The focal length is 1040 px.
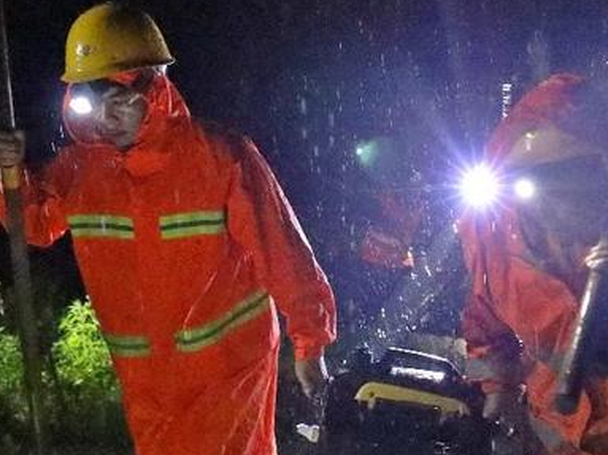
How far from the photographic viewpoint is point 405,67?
1328 cm

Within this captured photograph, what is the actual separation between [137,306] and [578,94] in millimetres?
1588

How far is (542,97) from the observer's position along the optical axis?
2.98m

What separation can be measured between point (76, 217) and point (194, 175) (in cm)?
48

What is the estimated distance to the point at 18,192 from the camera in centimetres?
366

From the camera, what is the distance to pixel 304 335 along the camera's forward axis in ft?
11.2

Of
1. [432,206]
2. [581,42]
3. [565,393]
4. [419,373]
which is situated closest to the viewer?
[565,393]

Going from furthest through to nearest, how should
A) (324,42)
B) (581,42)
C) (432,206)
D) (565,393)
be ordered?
1. (581,42)
2. (324,42)
3. (432,206)
4. (565,393)

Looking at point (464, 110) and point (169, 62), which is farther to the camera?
point (464, 110)

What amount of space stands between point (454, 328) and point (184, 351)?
389cm

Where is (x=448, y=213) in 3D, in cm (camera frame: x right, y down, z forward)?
(98, -10, 698)

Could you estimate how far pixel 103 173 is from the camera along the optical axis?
3615mm

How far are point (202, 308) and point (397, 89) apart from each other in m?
9.89

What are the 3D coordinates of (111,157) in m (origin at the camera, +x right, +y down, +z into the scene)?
(-0.65, -0.24, 3.60)

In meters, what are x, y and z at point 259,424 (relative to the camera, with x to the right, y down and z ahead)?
(-0.15, 0.66, 3.54)

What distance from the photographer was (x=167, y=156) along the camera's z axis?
343cm

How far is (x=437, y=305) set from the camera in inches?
279

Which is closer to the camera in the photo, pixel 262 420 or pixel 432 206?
pixel 262 420

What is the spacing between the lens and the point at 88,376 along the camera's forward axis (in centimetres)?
693

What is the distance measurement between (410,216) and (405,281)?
469mm

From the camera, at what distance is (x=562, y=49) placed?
15.1m

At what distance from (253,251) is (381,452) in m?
0.77
